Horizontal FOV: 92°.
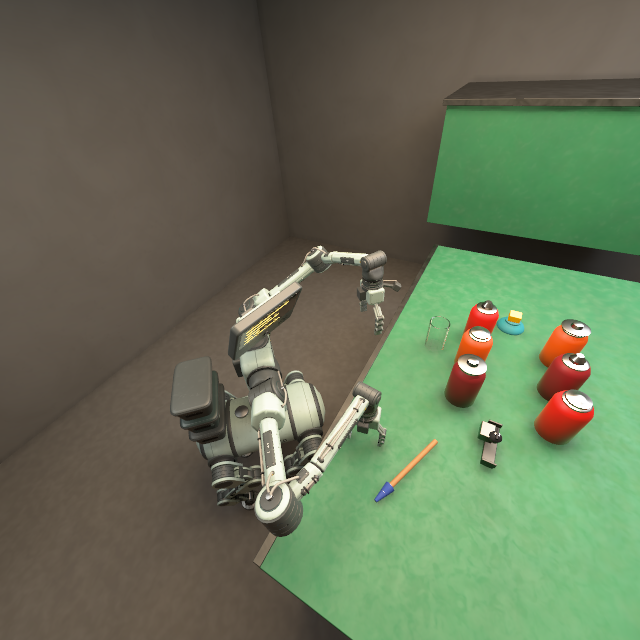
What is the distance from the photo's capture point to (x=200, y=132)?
2355 millimetres

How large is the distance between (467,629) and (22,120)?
8.453 ft

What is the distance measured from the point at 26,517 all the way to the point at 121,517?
521 millimetres

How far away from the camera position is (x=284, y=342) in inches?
96.12

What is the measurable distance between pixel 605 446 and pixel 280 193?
3.319 metres

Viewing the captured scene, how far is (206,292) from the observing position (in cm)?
287.9

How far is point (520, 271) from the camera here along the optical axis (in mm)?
1625

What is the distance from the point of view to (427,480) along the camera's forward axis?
0.896 m

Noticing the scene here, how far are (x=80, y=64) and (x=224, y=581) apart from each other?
105.56 inches

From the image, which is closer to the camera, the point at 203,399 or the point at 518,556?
the point at 518,556

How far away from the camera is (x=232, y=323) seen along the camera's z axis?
8.704ft

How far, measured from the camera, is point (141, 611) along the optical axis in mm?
1310

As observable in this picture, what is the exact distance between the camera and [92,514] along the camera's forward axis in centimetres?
160.4

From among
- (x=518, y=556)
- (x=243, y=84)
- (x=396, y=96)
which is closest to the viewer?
(x=518, y=556)

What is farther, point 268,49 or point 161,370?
point 268,49

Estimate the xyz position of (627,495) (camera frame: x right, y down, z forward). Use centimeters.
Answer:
(83.7, 47.8, 83.5)

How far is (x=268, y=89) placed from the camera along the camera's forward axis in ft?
9.253

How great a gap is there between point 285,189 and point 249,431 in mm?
2867

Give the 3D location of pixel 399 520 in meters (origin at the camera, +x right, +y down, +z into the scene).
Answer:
(0.214, 0.540, 0.827)

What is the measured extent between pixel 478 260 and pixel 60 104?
2.398 m

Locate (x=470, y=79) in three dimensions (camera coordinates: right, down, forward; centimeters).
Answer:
(103.1, -164.7, 210.1)

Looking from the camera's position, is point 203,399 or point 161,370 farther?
point 161,370

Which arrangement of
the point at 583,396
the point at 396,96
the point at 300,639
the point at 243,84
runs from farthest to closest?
the point at 243,84 > the point at 396,96 > the point at 300,639 > the point at 583,396
